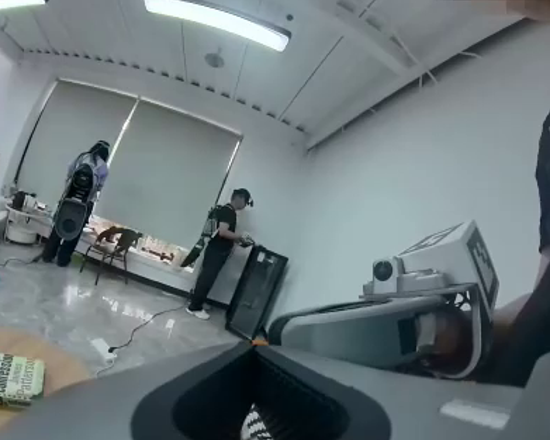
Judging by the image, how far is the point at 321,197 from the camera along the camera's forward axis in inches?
105.31

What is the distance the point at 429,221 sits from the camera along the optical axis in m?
1.253

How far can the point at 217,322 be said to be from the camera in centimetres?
239.2

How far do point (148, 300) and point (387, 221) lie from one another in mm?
2606

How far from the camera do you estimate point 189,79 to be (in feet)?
8.847

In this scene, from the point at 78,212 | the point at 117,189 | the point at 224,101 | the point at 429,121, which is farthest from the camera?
the point at 224,101

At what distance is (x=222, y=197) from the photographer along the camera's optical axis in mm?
3010

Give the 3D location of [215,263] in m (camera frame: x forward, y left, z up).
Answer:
(2.457, 0.713, -0.526)

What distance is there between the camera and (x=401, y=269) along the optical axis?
0.546 ft

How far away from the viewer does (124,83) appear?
2.531 m

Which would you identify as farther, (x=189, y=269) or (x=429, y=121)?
(x=189, y=269)

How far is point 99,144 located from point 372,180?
10.124 ft

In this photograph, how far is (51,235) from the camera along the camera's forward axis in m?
1.687

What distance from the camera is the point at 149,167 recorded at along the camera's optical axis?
276.0 centimetres

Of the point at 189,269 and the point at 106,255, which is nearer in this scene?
the point at 106,255

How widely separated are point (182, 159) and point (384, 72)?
2734 millimetres

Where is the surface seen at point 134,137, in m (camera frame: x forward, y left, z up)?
(2.688, 2.055, 1.294)

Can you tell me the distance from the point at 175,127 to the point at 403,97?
2.936 m

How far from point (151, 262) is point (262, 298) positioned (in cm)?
165.5

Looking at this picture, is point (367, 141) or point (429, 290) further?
point (367, 141)

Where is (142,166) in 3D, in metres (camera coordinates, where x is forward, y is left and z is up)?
(2.725, 1.902, 0.822)

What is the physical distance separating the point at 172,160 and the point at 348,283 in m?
2.800

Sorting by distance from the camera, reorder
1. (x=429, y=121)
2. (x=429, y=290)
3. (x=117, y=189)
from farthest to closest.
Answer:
(x=117, y=189)
(x=429, y=121)
(x=429, y=290)
